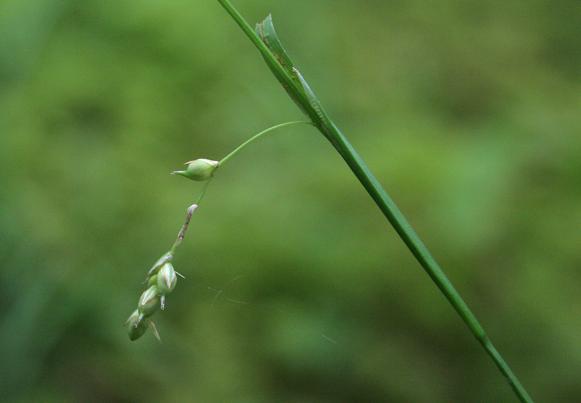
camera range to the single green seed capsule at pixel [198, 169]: 2.1 in.
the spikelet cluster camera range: 2.3 in.
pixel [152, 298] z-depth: 2.3 in.
